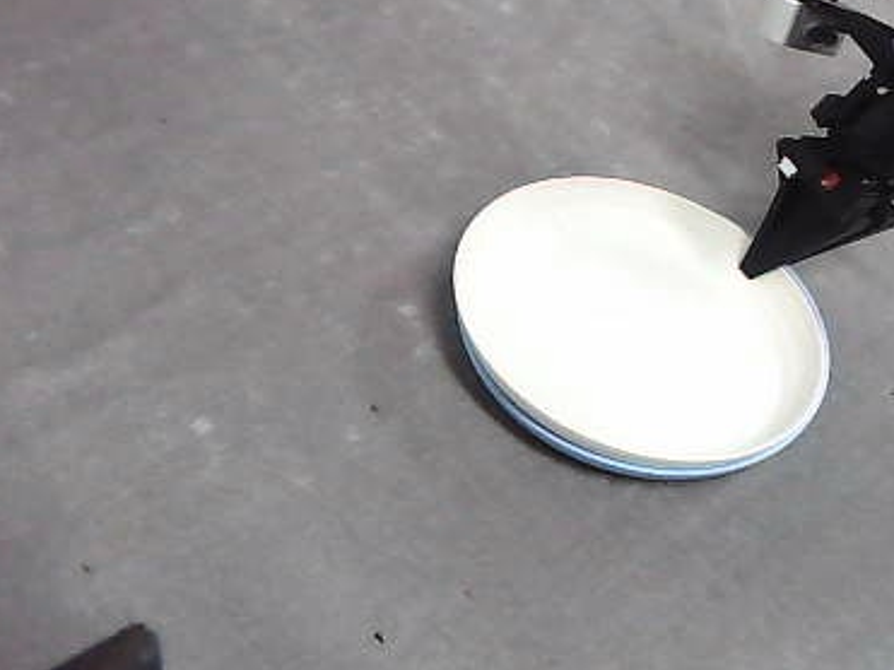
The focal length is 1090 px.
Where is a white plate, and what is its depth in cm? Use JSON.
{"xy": [608, 307], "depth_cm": 59.3}
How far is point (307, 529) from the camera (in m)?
0.488
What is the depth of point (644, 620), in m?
0.490
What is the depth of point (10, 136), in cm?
60.9
